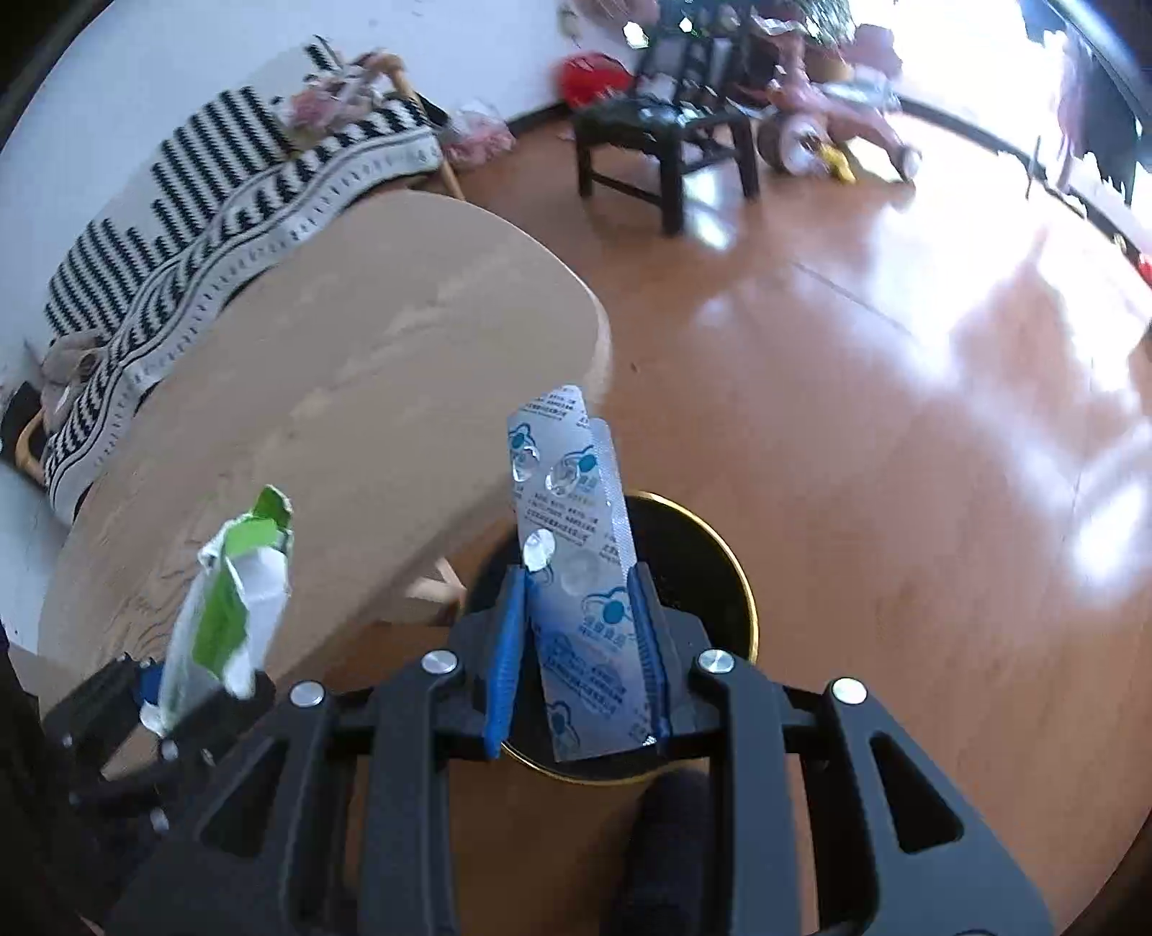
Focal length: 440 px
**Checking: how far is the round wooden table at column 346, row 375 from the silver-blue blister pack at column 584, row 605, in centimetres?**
23.2 cm.

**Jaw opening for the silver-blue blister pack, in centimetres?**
2.8 cm.

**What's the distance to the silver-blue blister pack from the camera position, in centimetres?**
10.2 cm.

